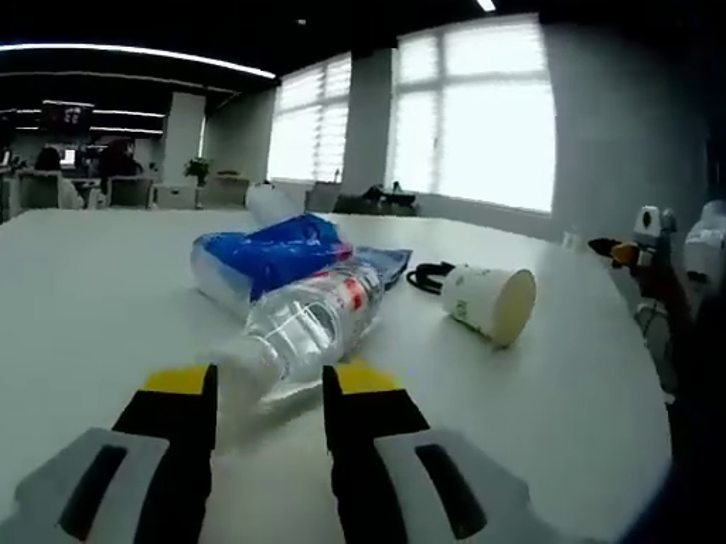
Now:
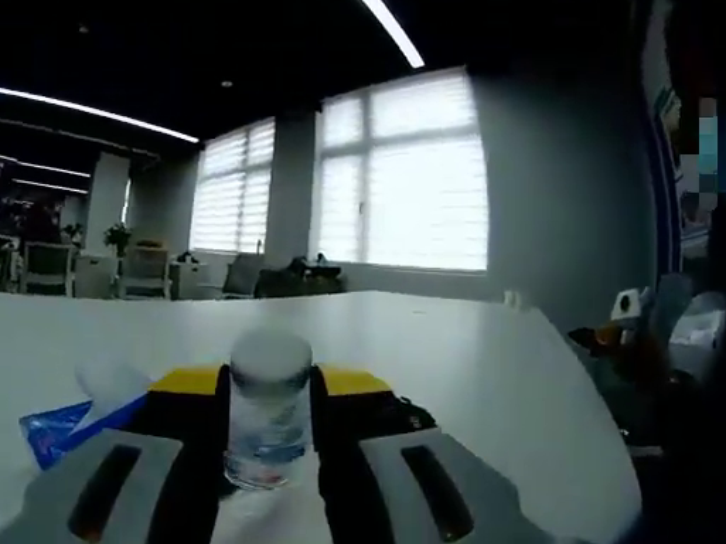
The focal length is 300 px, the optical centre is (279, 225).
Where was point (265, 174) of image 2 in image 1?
[342, 107]
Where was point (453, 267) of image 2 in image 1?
[519, 205]
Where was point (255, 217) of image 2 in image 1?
[333, 148]
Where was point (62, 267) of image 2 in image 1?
[145, 197]
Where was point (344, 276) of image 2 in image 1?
[418, 205]
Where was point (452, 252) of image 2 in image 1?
[519, 189]
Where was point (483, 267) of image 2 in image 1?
[547, 207]
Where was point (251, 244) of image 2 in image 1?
[329, 173]
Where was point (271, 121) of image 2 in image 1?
[347, 56]
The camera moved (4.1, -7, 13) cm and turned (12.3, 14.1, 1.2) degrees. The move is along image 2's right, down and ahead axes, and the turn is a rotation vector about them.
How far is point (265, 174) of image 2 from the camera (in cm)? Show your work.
Match in image 1: (342, 107)
Lens distortion: too large to triangulate
Depth ≈ 403.5 cm
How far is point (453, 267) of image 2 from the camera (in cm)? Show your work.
Match in image 1: (519, 205)
Lens distortion: too large to triangulate
Depth ≈ 219.2 cm
